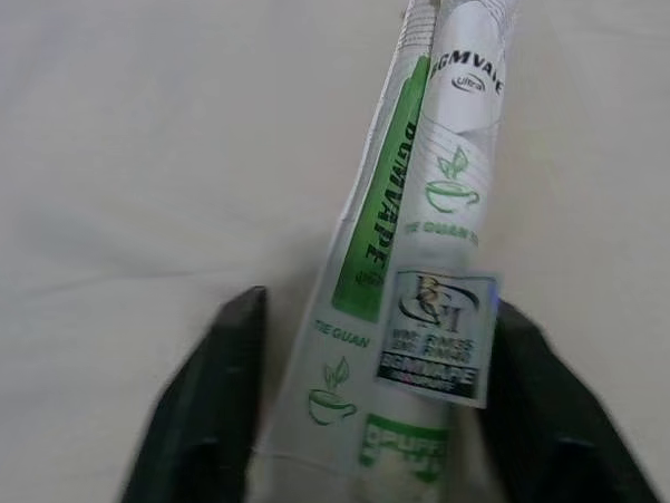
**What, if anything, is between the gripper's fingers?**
A long, slim white-and-green packet marked BGMVAPE is between them.

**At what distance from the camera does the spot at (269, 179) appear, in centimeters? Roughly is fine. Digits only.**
12

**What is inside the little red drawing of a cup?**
The cup drawing is green, with leaves above it.

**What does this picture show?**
Two dark gripper fingers are around a long, slim white packet with green printing and BGMVAPE lettering, over a pale surface.

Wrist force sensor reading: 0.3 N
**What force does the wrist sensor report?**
The wrist sensor reports 0.3 N.

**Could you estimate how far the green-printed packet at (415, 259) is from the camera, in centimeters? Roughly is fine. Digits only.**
8

